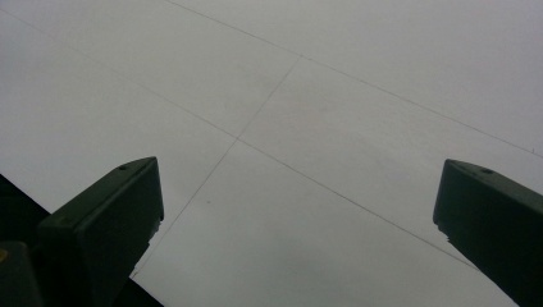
what is distance of the spot at pixel (496, 92) to the camera
Report lengths in cm. Format: JSON
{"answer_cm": 20.9}
Compare the depth of the spot at pixel (306, 101) and the spot at pixel (383, 183); which is closer to the camera? Format: JSON
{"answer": "spot at pixel (383, 183)"}
Report the depth value at the spot at pixel (345, 124). Report lengths in cm. Format: JSON
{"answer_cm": 20.2}
Need the closer of the spot at pixel (194, 128) and the spot at pixel (299, 202) to the camera. Format: JSON
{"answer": "spot at pixel (299, 202)"}
For this image, determine the depth of the spot at pixel (153, 145). Report lengths in cm. Format: JSON
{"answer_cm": 20.2}
